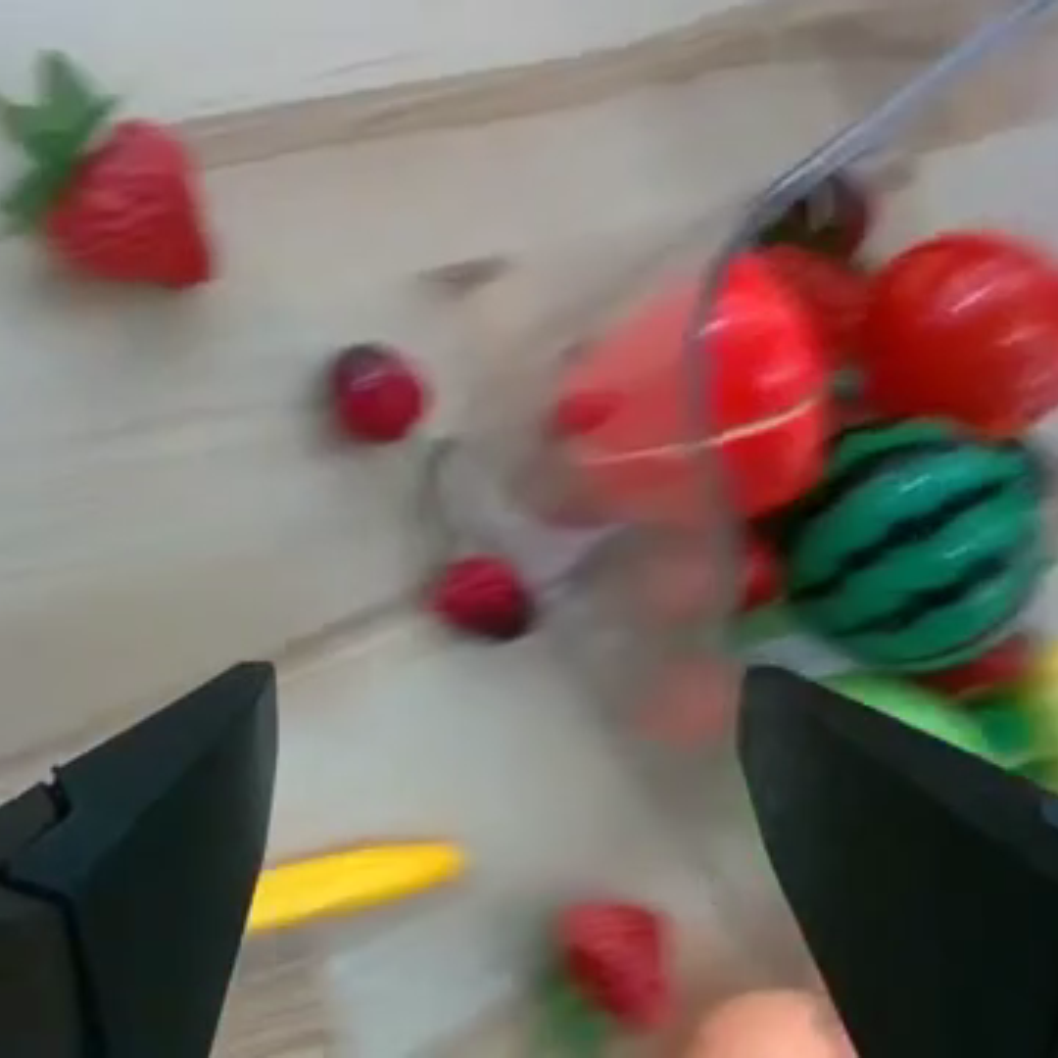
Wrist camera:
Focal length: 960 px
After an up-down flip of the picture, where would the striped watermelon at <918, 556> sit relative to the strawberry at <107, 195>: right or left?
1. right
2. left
1. right
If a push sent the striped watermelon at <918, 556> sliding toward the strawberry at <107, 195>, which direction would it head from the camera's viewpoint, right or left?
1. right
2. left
2. left
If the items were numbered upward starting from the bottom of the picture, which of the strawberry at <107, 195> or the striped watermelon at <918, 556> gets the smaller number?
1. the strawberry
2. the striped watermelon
2. the striped watermelon
